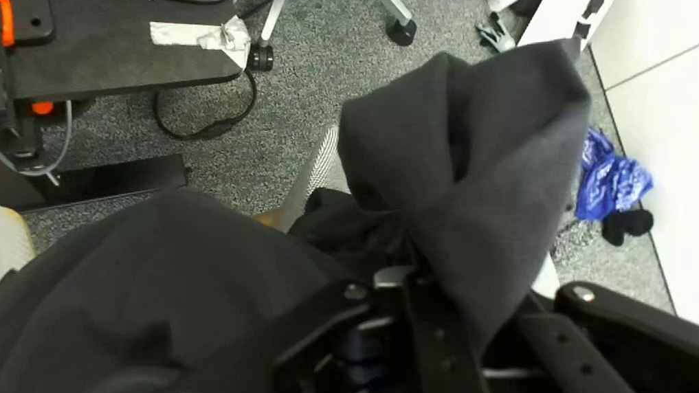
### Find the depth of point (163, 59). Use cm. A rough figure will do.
43 cm

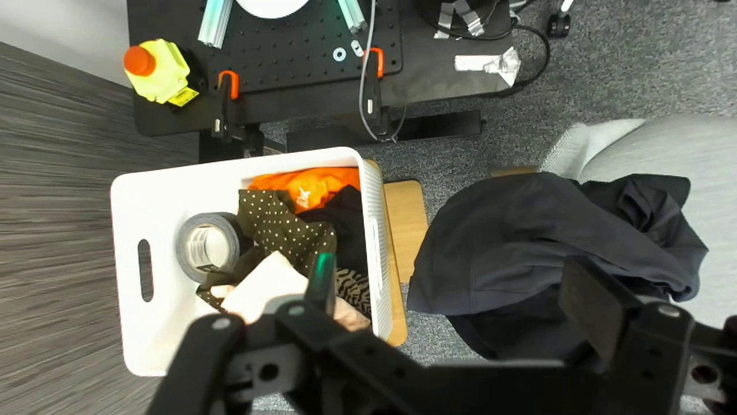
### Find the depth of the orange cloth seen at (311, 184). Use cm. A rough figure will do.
64 cm

